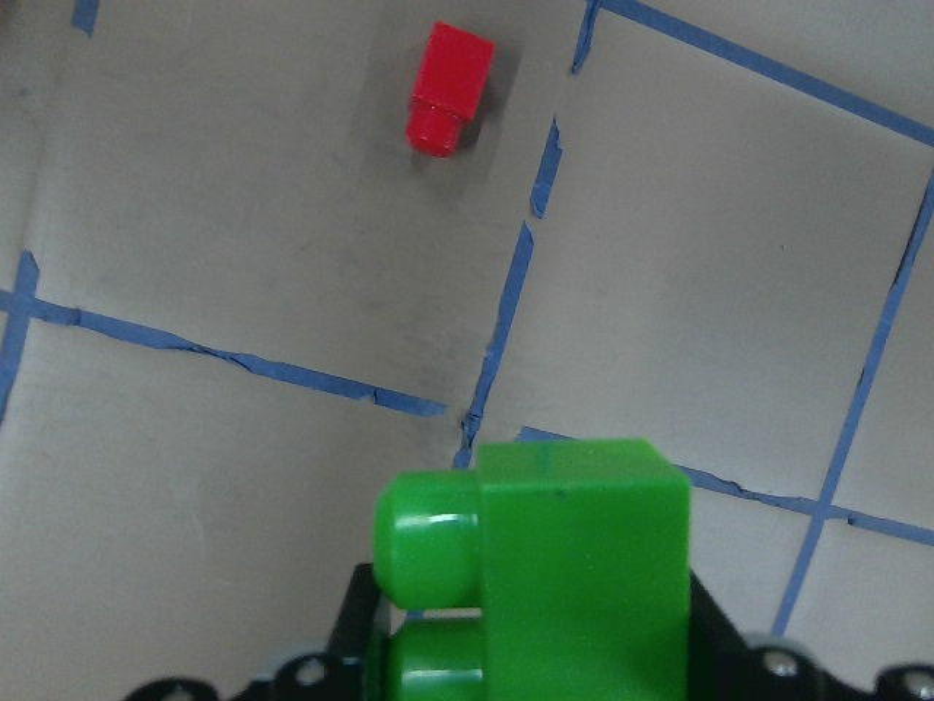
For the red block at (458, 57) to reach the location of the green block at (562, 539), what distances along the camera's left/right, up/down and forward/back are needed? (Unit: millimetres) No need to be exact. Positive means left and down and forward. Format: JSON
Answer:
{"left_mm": -21, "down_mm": 171, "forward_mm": -204}
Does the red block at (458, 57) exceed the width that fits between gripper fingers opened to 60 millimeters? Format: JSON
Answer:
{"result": false}
